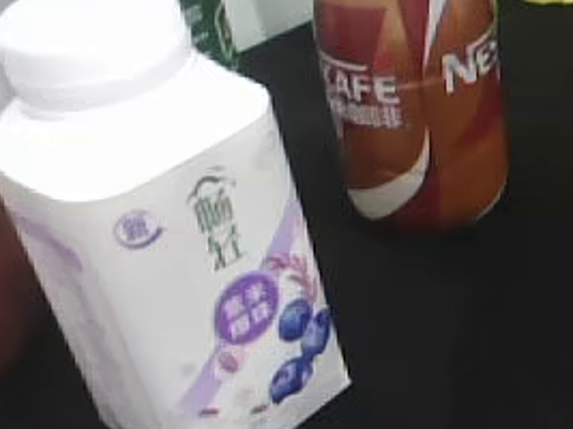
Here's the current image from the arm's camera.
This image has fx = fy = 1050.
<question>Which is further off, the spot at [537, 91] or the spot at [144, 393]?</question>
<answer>The spot at [537, 91] is more distant.</answer>
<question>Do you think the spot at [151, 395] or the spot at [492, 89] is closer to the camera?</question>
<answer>The spot at [151, 395].</answer>
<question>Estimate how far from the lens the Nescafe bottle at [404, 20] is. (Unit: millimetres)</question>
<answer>About 310 mm.</answer>
